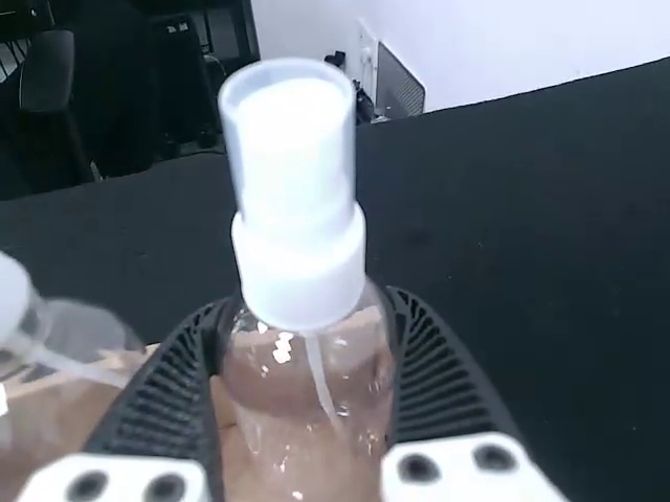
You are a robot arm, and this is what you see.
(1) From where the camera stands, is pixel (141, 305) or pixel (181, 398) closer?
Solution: Pixel (181, 398)
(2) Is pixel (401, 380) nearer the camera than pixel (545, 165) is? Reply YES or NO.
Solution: YES
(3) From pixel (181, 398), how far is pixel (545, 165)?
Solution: Approximately 230 millimetres
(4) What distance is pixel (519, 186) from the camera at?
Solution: Approximately 249 millimetres
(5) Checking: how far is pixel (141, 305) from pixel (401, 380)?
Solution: Approximately 157 millimetres
